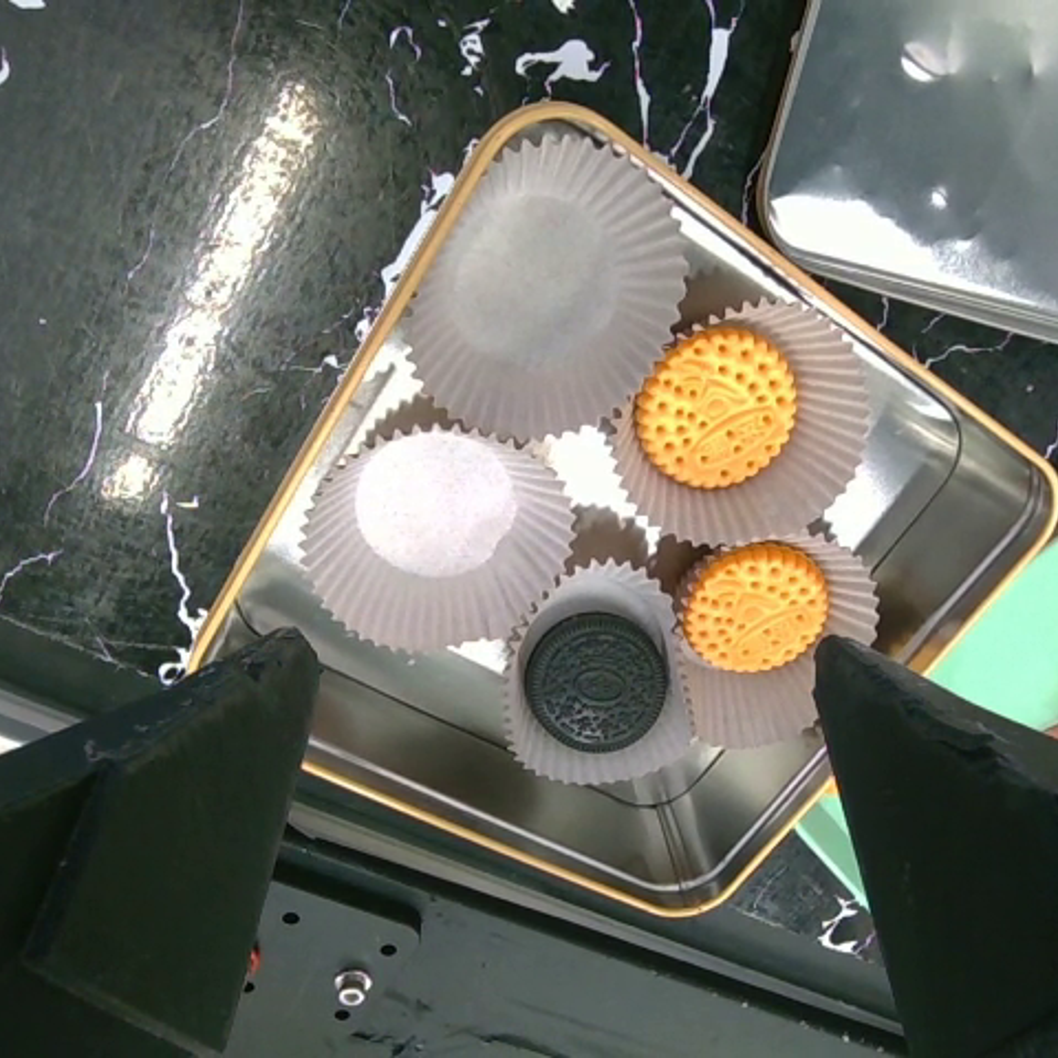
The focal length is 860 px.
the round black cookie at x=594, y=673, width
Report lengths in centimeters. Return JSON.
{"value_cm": 4.8}
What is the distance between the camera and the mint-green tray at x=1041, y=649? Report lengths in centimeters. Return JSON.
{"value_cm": 31.9}
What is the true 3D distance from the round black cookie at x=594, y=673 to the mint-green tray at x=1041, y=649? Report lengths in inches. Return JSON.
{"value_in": 6.8}
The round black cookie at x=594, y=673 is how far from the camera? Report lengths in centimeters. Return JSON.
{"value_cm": 27.9}
